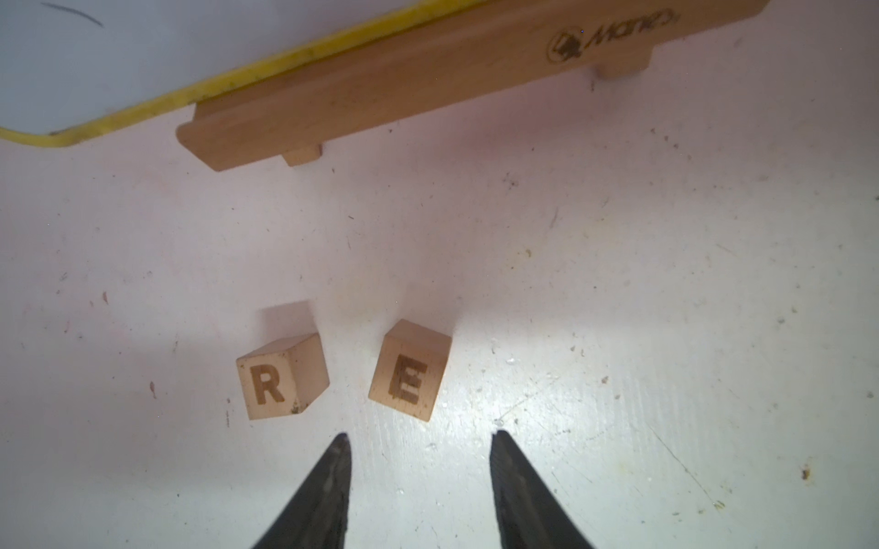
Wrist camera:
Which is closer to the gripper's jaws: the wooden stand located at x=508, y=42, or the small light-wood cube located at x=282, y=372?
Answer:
the small light-wood cube
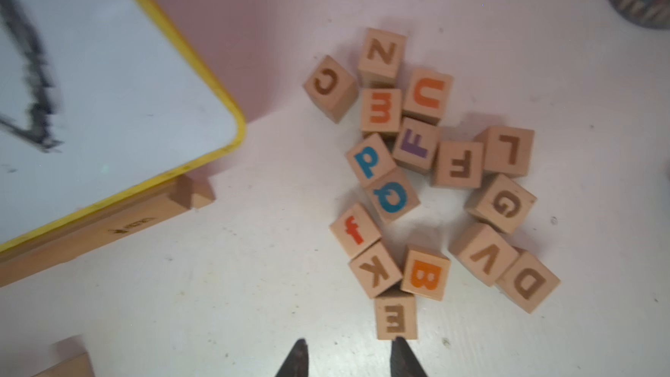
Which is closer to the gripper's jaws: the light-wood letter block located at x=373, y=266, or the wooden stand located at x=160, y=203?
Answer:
the light-wood letter block
